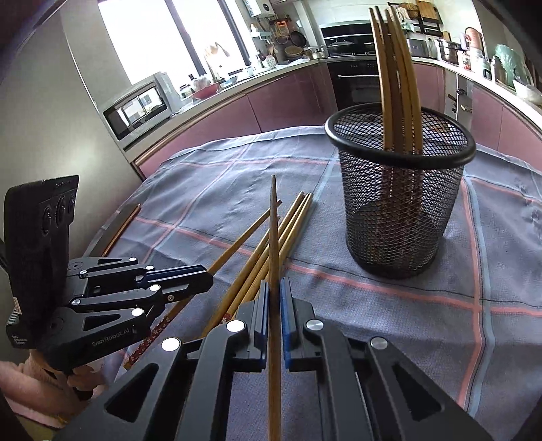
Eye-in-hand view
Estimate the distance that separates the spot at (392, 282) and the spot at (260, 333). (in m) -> about 0.103 m
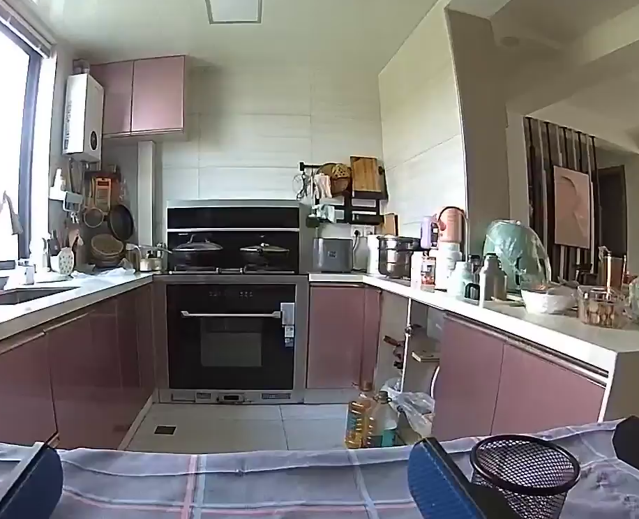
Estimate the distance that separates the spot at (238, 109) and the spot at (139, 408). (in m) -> about 2.144 m
